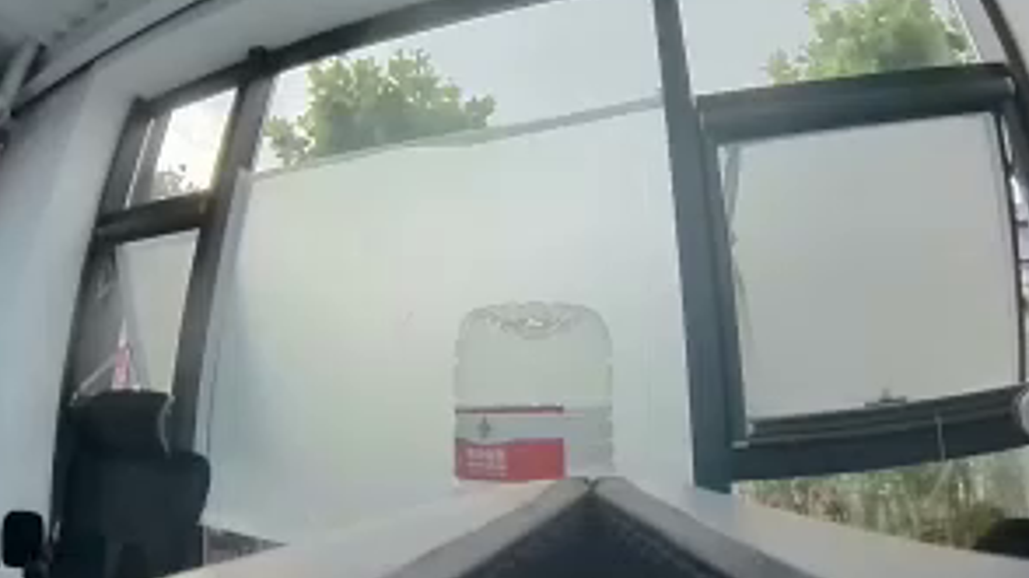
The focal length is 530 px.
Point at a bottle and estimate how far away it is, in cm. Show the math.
Location: (533, 394)
Opposite edges: (454, 394), (612, 389)
Span in the image = sqrt((612 - 454)^2 + (394 - 389)^2) = 158 px
Actual span: about 22.5 cm
Depth = focal length * actual span / span in the image = 530 * 22.5 / 158 = 75.5 cm
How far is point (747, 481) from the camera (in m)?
1.070
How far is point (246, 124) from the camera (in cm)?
187.1
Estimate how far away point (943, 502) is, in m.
1.039
